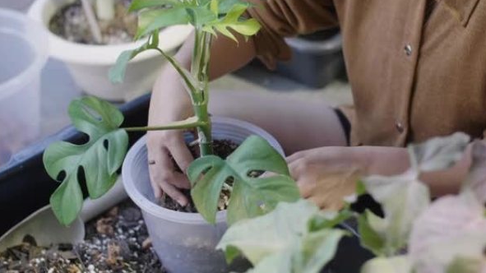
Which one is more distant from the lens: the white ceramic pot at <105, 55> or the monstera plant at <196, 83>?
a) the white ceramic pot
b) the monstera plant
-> a)
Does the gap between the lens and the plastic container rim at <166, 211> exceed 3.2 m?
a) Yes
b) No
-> b)
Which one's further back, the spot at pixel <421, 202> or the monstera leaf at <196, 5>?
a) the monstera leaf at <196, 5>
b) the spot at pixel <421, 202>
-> a)
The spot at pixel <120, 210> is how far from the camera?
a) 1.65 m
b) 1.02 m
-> a)
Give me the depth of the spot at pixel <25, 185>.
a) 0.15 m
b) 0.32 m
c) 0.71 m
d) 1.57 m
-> d)
